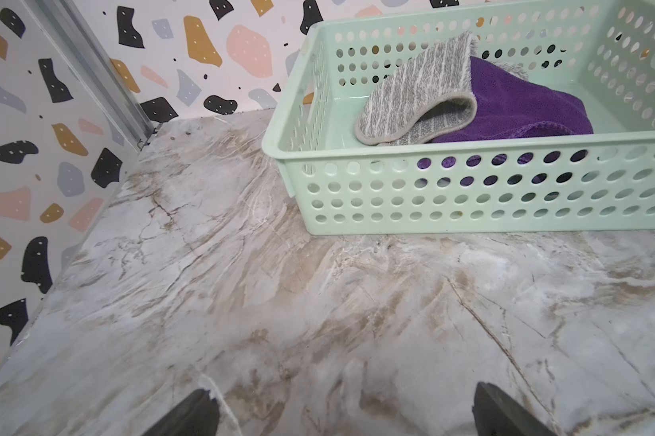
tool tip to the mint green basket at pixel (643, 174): 20.5 centimetres
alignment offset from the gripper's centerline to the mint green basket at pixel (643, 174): 17.4 centimetres right; 5.2 centimetres up
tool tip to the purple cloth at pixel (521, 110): 29.6 centimetres
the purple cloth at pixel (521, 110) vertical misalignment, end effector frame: 8.0 centimetres up
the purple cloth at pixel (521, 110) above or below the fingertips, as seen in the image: above
